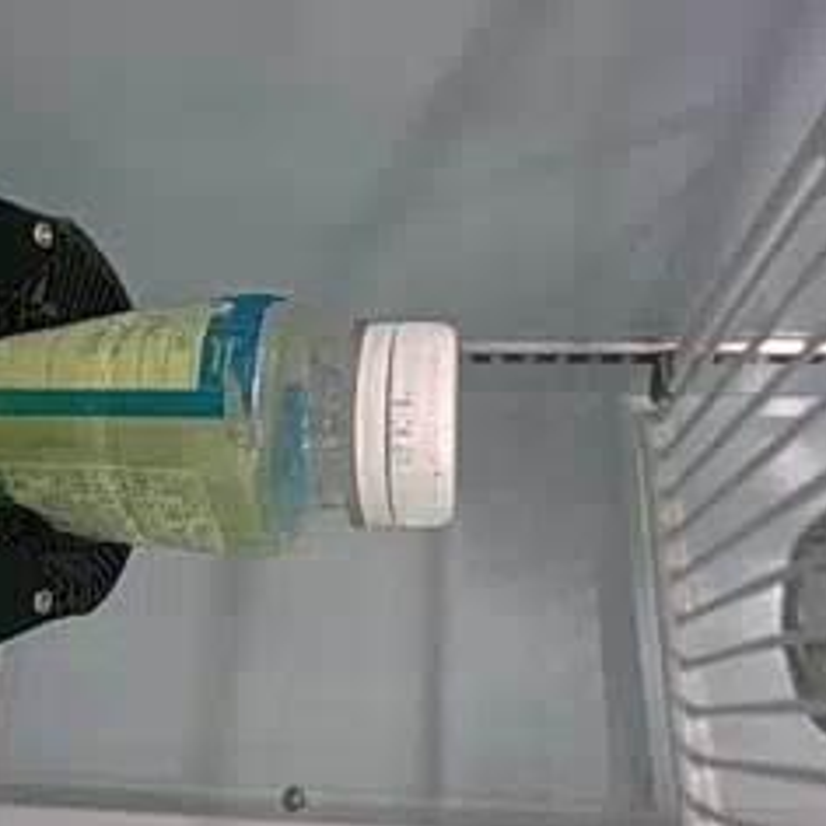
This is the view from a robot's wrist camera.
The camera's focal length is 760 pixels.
viewer distance to the bottle near (176,428) ... 13.2cm.
the white cap near (407,351) est. width ... 1.8cm.
